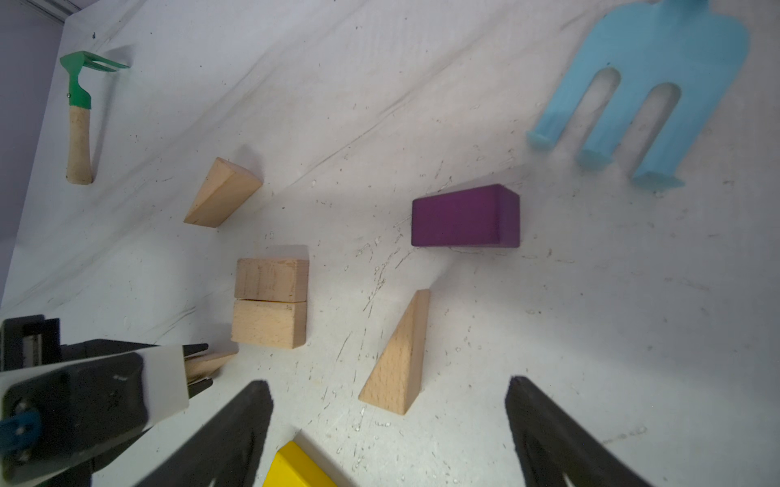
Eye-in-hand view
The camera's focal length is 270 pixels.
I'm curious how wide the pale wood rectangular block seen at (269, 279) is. 0.029 metres
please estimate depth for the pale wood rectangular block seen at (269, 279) 0.205 metres
